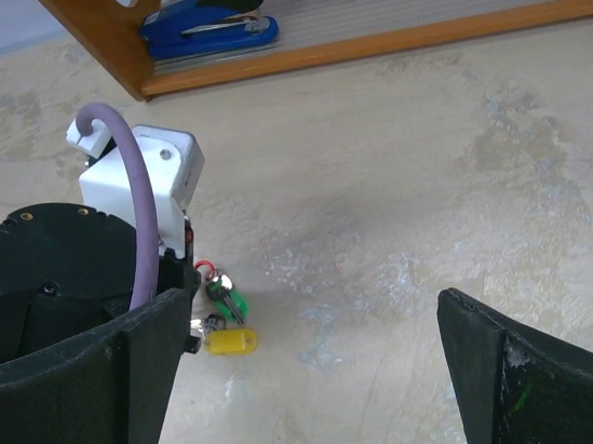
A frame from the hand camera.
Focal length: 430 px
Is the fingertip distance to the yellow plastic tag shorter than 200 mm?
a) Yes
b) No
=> b) No
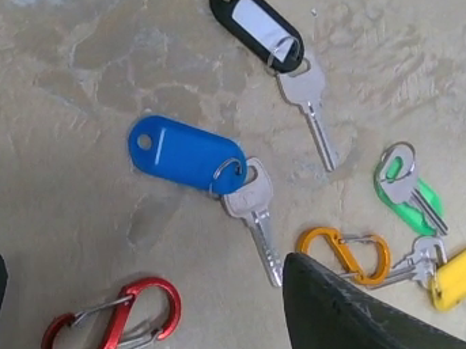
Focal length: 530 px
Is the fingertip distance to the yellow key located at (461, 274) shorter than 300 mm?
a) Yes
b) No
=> a) Yes
